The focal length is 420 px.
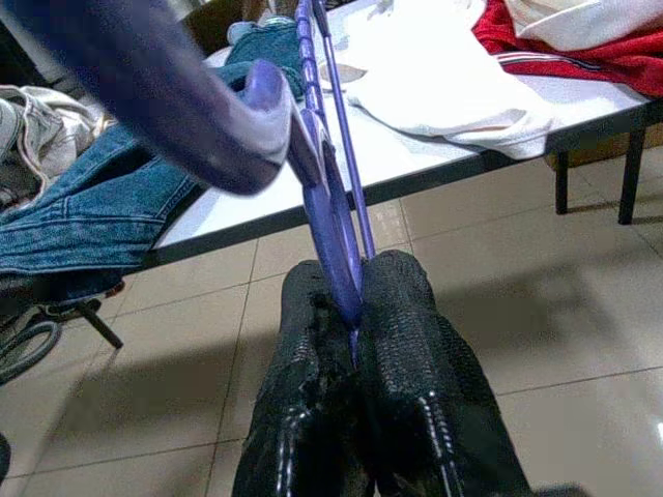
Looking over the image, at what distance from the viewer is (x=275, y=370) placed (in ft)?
0.204

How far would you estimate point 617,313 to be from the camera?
2.869 feet

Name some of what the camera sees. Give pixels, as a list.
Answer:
- purple bar (329, 222)

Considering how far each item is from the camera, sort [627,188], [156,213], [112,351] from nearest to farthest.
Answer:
[156,213] → [627,188] → [112,351]

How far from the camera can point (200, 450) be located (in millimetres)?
933

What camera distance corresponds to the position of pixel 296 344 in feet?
0.212

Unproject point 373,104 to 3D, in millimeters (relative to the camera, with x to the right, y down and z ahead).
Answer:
(33, -113, 341)

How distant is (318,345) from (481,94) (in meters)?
0.252

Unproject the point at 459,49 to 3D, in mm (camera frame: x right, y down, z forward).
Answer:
(99, -151, 326)

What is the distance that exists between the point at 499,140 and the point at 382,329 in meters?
0.217

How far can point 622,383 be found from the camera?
776 millimetres

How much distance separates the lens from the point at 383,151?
11.70 inches

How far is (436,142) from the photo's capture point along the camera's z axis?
0.930 ft

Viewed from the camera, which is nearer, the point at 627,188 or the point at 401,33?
the point at 401,33

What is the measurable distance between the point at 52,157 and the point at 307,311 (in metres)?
0.555

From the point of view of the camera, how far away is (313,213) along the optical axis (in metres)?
0.069

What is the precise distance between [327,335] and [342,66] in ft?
1.282

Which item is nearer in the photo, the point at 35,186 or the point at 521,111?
the point at 521,111
